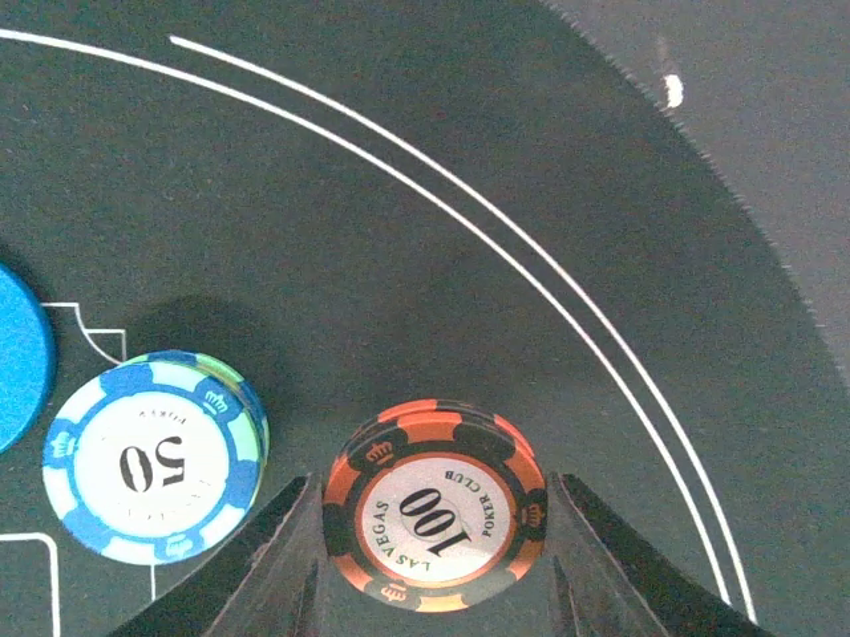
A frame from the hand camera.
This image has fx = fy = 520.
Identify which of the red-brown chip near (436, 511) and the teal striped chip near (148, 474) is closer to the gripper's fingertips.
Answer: the red-brown chip
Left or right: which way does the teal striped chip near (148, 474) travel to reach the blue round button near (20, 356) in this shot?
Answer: left
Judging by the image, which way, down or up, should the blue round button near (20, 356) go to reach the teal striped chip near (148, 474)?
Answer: down
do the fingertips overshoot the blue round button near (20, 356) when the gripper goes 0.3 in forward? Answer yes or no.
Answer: no
